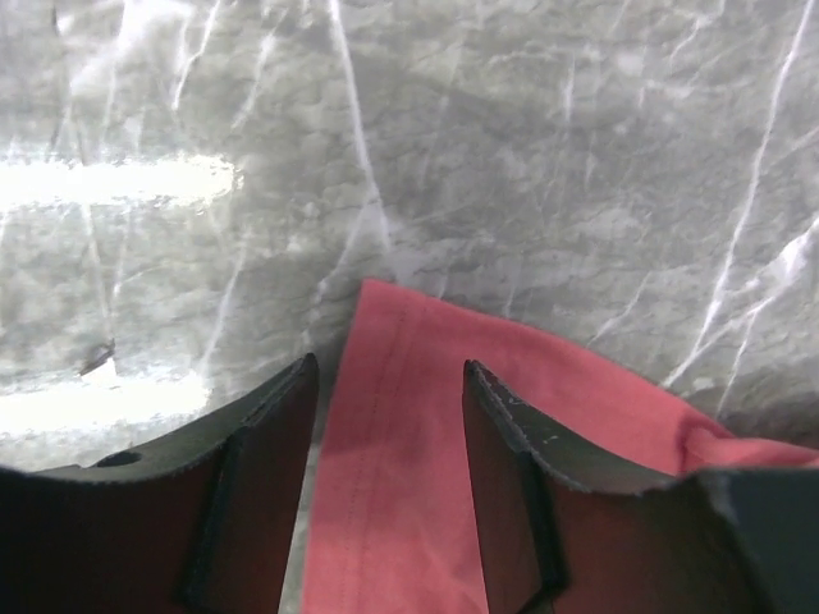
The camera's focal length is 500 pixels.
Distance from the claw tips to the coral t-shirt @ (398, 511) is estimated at 0.055 metres.
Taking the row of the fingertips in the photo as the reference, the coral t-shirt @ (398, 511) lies below it.
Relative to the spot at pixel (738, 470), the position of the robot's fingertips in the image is higher.
